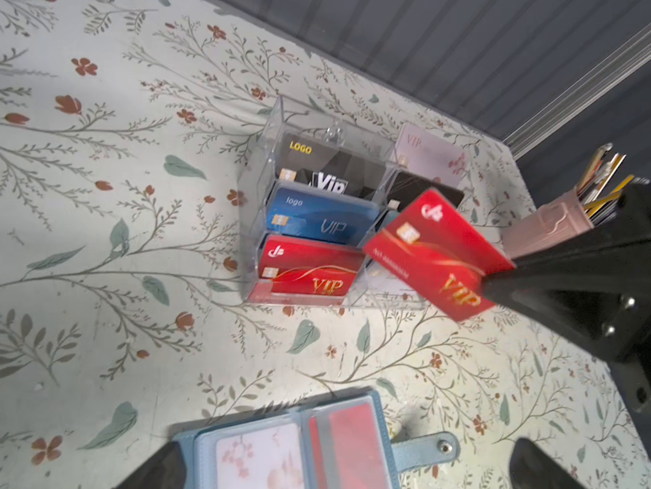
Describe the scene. A black gripper holds a red VIP card near a clear holder with several cards in it. An open light blue wallet lies in front, and a pink cup of pencils or similar sticks stands to the right. Everything rests on a floral-patterned surface.
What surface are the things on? They are on a whitish surface patterned with leaves, stems and reddish flowers.
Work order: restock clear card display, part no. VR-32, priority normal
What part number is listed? Part no. VR-32
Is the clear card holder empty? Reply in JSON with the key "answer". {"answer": "no"}
need width of the red VIP credit card located at column 434, row 254
Use a full sentence. The width across the red VIP credit card located at column 434, row 254 works out to 50 mm.
